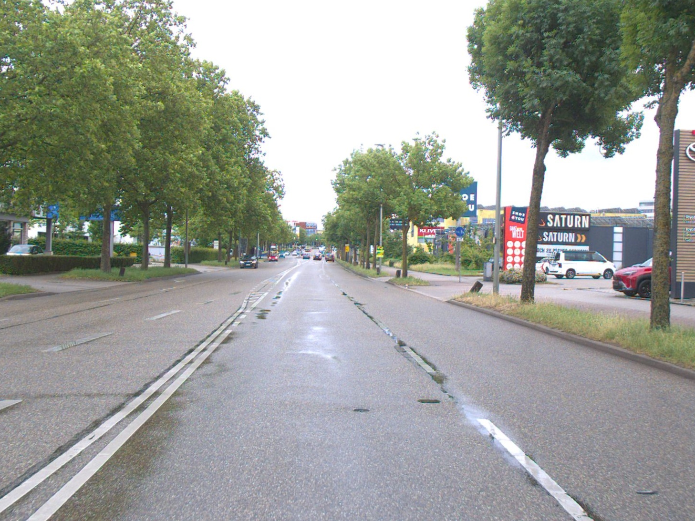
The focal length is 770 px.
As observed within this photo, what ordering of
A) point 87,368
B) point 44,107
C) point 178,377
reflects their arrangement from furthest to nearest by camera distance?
1. point 44,107
2. point 87,368
3. point 178,377

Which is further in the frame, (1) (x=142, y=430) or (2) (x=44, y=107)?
(2) (x=44, y=107)

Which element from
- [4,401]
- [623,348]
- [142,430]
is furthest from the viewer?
[623,348]

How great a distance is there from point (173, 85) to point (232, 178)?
11104 millimetres

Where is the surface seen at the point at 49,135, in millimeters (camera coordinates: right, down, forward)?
(-11874, -4755, 30474)

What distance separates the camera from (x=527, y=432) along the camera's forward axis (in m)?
6.91

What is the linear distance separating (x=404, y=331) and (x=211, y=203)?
119 ft

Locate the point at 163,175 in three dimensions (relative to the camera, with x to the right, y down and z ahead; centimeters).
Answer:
(-981, -434, 4089)

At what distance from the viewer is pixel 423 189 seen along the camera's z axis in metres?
43.3

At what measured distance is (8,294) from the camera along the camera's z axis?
85.9 feet

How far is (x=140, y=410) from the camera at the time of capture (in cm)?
756

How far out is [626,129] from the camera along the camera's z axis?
2218 centimetres

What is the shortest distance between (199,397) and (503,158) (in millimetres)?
18483

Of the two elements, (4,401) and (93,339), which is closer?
(4,401)

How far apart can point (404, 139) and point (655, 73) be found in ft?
108

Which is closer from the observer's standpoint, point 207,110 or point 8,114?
point 8,114

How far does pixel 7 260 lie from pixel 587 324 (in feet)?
112

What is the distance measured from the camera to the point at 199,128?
42195mm

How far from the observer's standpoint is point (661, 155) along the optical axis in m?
12.8

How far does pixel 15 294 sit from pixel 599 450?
24.6m

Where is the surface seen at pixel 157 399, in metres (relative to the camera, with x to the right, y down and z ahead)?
(-2.00, 1.39, 8.08)

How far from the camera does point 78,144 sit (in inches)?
1091

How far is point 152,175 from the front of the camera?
44.8m
